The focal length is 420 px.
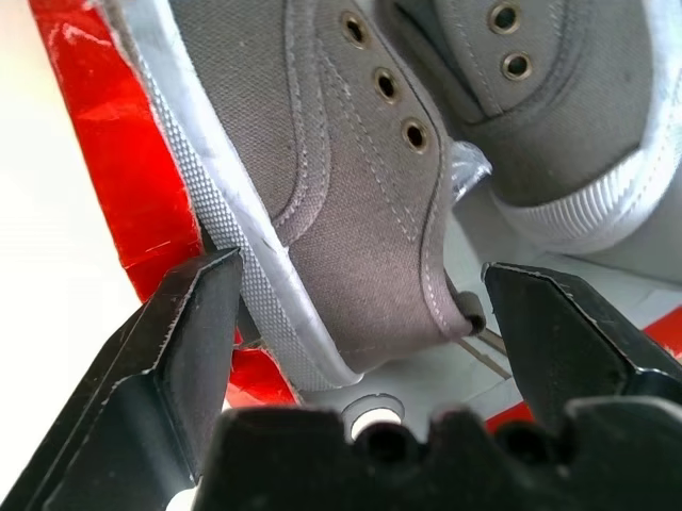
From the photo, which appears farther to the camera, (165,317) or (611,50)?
(611,50)

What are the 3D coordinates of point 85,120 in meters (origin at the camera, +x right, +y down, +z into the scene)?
(-0.056, -0.030, 0.094)

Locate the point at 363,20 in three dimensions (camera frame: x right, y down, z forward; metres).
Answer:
(0.007, -0.055, 0.098)

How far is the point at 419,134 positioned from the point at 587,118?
4.3 cm

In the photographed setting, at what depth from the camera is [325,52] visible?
94 mm

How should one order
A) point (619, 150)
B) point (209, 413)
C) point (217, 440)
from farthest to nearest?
point (619, 150)
point (209, 413)
point (217, 440)

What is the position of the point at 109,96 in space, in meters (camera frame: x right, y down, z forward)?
(-0.051, -0.036, 0.095)

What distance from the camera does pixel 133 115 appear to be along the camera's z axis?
98mm

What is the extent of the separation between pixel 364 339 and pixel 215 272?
0.05 metres

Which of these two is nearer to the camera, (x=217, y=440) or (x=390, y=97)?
(x=217, y=440)

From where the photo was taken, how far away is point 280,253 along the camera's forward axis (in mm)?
100

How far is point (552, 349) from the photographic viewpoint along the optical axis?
77mm

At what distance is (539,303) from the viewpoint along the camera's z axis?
8.0 centimetres

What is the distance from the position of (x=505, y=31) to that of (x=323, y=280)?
7.7 centimetres

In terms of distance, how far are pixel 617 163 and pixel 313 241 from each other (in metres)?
0.08

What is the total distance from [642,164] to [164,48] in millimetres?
114

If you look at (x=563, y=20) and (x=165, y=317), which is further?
(x=563, y=20)

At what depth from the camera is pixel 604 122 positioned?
0.10 m

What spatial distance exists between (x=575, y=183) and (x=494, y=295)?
4.3 cm

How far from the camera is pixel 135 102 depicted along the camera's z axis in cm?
9.8

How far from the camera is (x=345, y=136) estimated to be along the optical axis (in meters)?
0.10

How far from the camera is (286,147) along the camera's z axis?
0.310ft

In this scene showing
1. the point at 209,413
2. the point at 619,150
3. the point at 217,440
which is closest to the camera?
the point at 217,440
